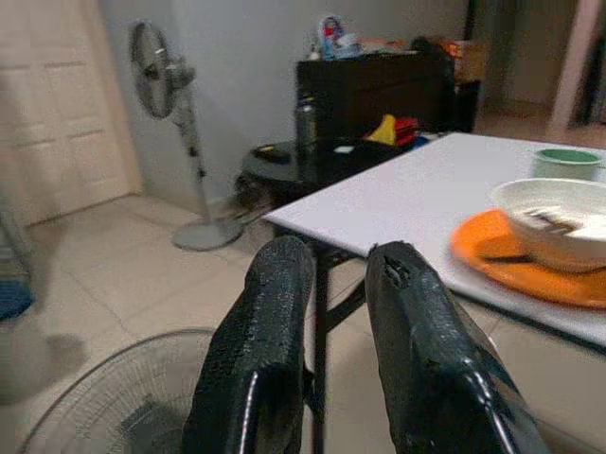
Looking from the camera, how much further away is the spot at pixel column 166, row 364 than the spot at pixel column 579, row 254?
Answer: The spot at pixel column 166, row 364 is 220 millimetres farther back.
how much further is the spot at pixel column 131, row 373 than the spot at pixel column 507, row 281 from the cam
Answer: The gap is 192 millimetres.
Let me know the depth of the spot at pixel column 133, row 395.
Answer: It's about 579 millimetres away.
If I'm looking through this camera, how far away is the spot at pixel column 330, row 242?
Answer: 511 millimetres from the camera.
Estimate depth: the spot at pixel column 575, row 196.
Answer: Roughly 439 millimetres.
Next, the distance between the spot at pixel column 575, row 196 and the spot at pixel column 507, row 281.
Answer: Roughly 150 millimetres in a straight line.
